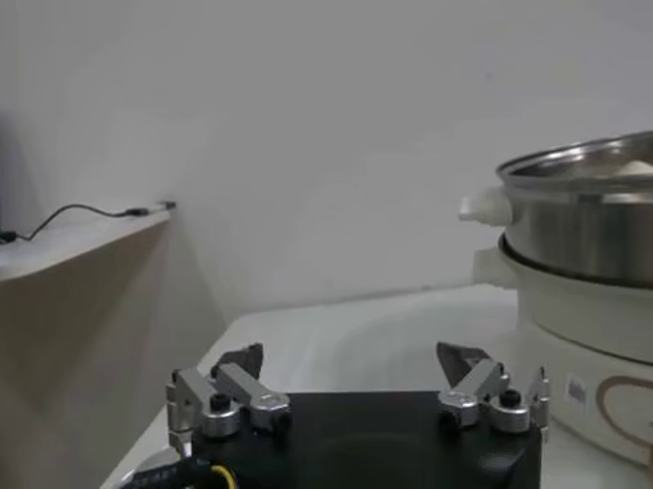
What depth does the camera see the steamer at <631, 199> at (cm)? It's 26.6 cm away.
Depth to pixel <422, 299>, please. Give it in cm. Looks like 71.6 cm.
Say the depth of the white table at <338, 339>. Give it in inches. Somewhere near 24.6 in.
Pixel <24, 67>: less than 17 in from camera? nope
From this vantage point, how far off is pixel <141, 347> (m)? Around 0.852 m.
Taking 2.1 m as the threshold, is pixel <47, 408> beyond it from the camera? nope
